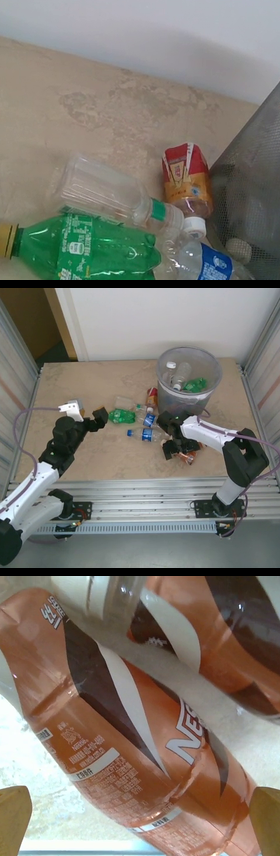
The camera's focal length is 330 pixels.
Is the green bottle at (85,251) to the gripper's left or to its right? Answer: Hmm, left.
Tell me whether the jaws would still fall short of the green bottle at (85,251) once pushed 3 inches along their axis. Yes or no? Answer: yes
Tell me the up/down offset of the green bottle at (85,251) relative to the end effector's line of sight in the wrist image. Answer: Looks like 6.8 inches down.
